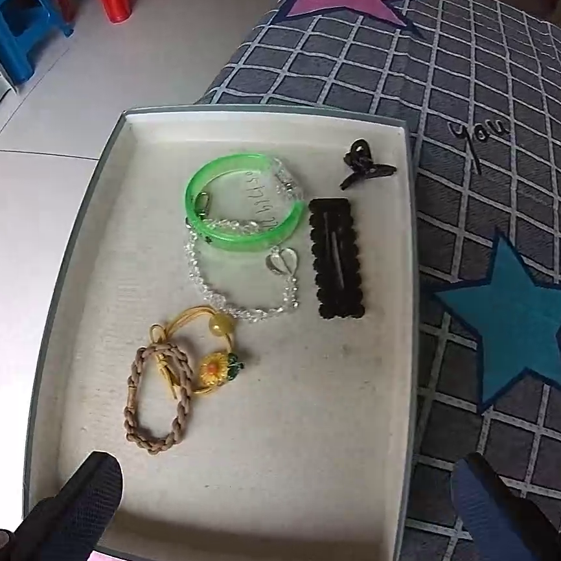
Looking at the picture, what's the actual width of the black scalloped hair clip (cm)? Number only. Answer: 2.8
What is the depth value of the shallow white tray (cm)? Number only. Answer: 21.5
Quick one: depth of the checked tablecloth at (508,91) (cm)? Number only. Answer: 29.8
